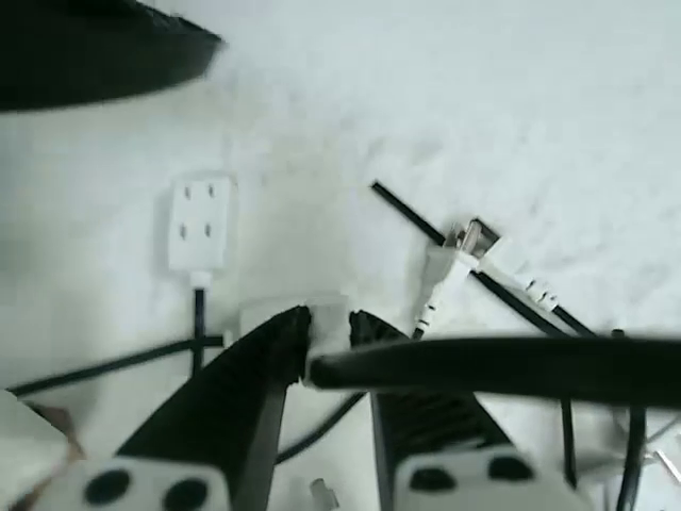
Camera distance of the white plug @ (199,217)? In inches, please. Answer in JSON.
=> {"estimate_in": 9.4}
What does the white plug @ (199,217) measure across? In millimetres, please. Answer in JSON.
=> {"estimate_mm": 29}
